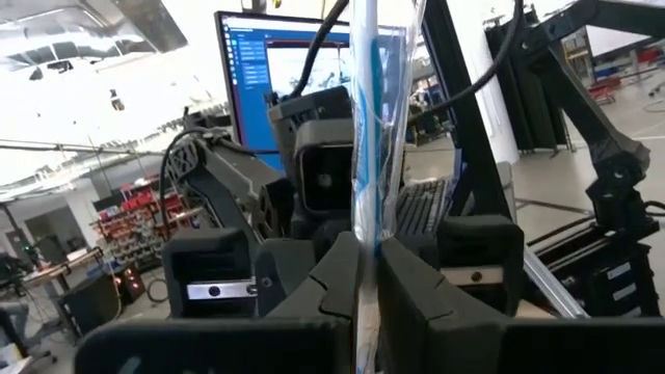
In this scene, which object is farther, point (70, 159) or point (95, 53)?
point (70, 159)

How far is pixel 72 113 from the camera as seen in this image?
379.8cm

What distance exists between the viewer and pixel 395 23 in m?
0.091

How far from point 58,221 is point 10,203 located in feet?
1.592

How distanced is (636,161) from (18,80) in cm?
459.6

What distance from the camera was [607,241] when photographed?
0.556 m

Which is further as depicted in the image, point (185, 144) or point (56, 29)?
point (56, 29)

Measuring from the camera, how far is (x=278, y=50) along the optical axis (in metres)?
0.736

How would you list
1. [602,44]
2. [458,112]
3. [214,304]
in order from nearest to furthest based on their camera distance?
[214,304] → [458,112] → [602,44]

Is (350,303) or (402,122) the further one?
(402,122)

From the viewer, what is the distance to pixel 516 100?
12.883 ft

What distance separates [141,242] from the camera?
447.5cm

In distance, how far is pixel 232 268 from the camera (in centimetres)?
18.0

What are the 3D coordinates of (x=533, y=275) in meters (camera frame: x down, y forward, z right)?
(0.125, 0.487, 0.289)

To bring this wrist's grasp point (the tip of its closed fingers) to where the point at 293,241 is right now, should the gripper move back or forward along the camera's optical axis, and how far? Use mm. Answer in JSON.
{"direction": "forward", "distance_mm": 55}

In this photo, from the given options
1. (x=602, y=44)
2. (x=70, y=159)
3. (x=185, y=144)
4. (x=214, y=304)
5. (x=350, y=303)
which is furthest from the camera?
(x=602, y=44)

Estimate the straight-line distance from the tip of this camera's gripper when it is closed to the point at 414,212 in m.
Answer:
0.754

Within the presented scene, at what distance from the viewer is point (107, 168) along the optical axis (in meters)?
4.207

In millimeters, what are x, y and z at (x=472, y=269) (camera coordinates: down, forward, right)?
(42, 176, 72)

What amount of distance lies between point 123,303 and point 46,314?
70.9 cm

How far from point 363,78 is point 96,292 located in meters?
4.631

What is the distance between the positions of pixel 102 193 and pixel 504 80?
514.3 cm

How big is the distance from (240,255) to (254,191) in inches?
6.12

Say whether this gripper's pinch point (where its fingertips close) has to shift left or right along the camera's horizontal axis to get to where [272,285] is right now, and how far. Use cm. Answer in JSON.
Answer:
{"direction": "left", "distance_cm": 4.0}

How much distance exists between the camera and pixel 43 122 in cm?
372.5

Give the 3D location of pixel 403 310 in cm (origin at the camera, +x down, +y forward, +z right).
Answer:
(2.6, 7.2, 1.5)

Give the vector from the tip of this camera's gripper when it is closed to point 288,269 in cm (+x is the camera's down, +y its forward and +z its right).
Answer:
(1.8, 4.7, -3.2)
